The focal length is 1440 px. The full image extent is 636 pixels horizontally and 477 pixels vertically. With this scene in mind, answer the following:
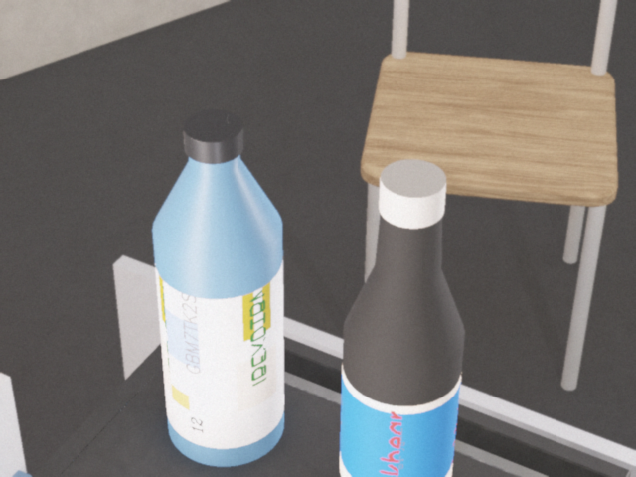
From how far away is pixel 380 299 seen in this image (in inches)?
26.79

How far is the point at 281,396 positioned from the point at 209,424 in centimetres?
4.7

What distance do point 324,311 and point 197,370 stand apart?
2.095 meters

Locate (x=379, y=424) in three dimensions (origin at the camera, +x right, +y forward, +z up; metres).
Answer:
(0.030, 0.712, -0.092)

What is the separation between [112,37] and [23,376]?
124.2 centimetres

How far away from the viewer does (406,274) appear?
2.191 feet

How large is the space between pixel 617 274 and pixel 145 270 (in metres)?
1.501

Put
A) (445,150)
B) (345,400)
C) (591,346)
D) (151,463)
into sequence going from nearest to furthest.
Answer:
(345,400) < (151,463) < (445,150) < (591,346)

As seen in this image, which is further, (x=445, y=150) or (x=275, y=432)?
(x=445, y=150)

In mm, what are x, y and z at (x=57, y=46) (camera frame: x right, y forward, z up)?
(-653, 3595, 481)

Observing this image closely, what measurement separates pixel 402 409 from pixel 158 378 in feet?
0.743

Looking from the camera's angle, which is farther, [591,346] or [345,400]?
[591,346]

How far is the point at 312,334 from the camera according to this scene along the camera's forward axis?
163.0 centimetres

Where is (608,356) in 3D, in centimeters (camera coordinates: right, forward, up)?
(56.2, 277.5, -22.8)

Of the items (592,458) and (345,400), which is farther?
(592,458)

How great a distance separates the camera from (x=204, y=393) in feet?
2.588

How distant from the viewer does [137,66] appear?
3.597m

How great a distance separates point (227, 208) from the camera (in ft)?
2.386

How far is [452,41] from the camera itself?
3705mm

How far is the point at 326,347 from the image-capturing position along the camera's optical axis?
1614 millimetres

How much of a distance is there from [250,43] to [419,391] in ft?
10.028

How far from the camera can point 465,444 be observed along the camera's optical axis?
2.906 feet

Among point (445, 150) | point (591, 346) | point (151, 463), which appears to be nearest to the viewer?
point (151, 463)
